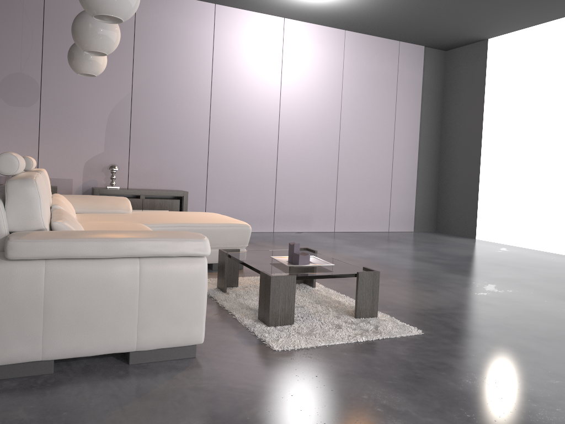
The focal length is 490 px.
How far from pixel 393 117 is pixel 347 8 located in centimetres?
205

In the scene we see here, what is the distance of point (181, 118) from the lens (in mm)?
6267

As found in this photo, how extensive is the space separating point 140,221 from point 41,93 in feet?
9.12

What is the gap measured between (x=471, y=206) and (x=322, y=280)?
4472 mm

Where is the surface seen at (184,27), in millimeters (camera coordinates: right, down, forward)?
(-1255, -2045, 6230)

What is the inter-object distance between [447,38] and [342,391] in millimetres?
6674

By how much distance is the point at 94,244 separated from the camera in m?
1.91

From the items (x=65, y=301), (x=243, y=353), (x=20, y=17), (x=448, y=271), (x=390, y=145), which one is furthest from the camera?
(x=390, y=145)

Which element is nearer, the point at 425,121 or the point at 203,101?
the point at 203,101

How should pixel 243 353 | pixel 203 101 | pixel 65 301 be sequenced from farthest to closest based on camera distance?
pixel 203 101 > pixel 243 353 > pixel 65 301

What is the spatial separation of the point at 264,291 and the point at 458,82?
635 cm

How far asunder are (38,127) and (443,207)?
19.8 feet

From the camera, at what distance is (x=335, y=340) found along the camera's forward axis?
94.7 inches

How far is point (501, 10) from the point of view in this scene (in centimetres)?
607

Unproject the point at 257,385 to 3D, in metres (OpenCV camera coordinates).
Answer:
(-0.09, 0.76, 1.89)

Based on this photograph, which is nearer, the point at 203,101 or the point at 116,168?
the point at 116,168

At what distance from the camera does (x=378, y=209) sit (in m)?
7.63

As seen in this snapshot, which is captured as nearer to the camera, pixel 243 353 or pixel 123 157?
pixel 243 353

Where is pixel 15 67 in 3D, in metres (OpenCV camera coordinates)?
(-2.98, -1.35, 5.46)

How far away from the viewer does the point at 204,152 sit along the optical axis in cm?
642

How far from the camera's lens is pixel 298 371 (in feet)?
6.71

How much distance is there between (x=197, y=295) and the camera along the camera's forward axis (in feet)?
6.88

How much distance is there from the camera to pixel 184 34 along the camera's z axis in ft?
20.4
